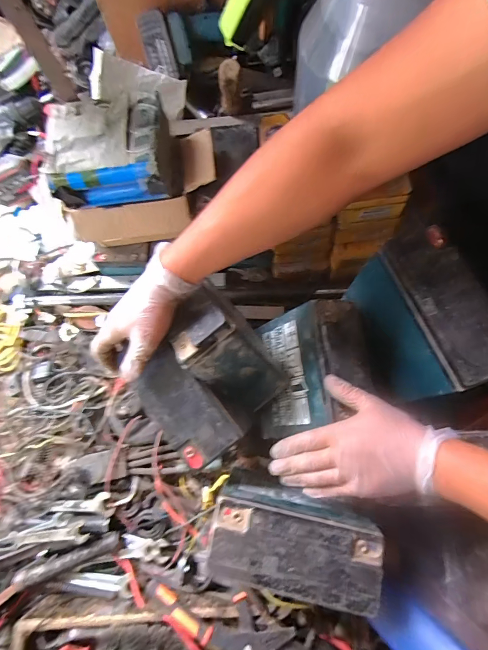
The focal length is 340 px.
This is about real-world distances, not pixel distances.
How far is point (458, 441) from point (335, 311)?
0.20 metres

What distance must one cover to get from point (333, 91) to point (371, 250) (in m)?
0.32

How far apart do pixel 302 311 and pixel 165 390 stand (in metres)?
0.21

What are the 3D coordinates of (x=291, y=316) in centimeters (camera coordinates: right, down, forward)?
(6.8, -1.2, 48.4)

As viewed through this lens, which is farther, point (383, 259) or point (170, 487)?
point (170, 487)

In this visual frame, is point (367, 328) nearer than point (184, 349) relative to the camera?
No

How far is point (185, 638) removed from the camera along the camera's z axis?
419mm

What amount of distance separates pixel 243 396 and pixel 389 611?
0.29 m

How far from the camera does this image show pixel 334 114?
252 millimetres

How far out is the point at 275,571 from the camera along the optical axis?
1.104ft

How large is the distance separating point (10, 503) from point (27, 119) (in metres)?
0.75

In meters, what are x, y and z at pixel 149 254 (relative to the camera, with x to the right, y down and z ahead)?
(-0.163, -0.121, 0.579)

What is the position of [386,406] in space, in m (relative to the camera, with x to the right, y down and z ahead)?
(0.154, 0.088, 0.365)

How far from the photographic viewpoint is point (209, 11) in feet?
1.85

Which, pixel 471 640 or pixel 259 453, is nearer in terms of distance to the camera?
pixel 471 640

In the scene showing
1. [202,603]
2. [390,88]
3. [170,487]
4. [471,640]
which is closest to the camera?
[390,88]

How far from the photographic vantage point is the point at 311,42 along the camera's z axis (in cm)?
33.5

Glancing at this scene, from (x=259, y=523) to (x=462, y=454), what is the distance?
205 millimetres

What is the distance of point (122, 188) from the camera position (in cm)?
43.1

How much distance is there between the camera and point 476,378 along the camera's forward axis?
327 mm

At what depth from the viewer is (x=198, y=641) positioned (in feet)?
1.36

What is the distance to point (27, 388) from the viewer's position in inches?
23.53

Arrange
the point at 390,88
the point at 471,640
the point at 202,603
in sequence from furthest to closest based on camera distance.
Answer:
the point at 202,603 → the point at 471,640 → the point at 390,88
